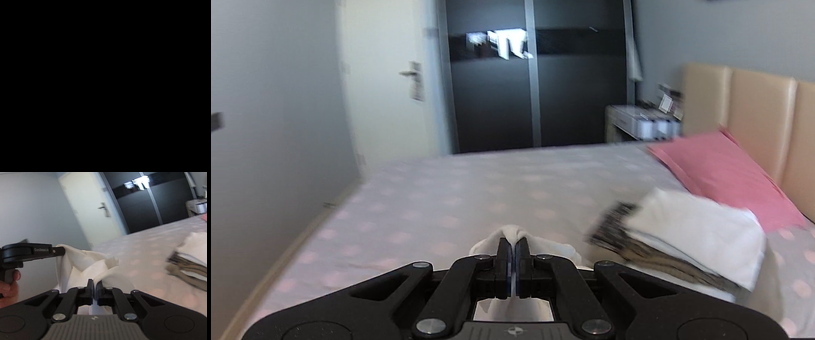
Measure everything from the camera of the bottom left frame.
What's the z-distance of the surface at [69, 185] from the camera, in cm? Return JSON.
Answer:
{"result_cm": 255.4}
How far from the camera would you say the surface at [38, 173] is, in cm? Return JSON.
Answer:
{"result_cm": 193.6}
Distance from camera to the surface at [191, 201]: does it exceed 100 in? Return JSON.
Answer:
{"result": false}
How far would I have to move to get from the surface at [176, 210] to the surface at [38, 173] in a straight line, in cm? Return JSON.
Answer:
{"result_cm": 313.7}
